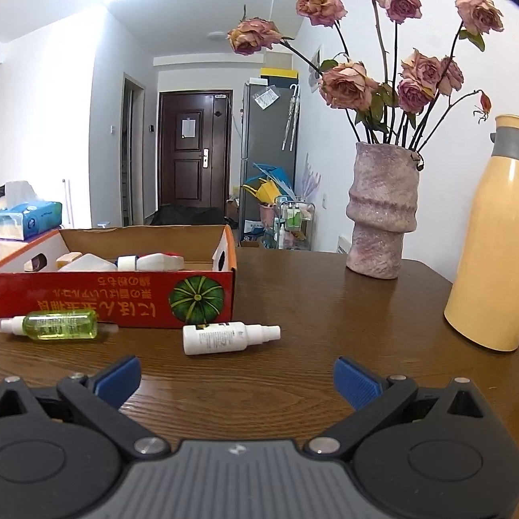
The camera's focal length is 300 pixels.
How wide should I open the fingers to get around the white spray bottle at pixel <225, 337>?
About 2.9 cm.
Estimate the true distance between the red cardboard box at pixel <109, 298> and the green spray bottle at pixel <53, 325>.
About 7.3 cm.
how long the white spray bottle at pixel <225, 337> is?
About 9.9 cm.
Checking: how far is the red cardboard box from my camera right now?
About 30.5 cm.
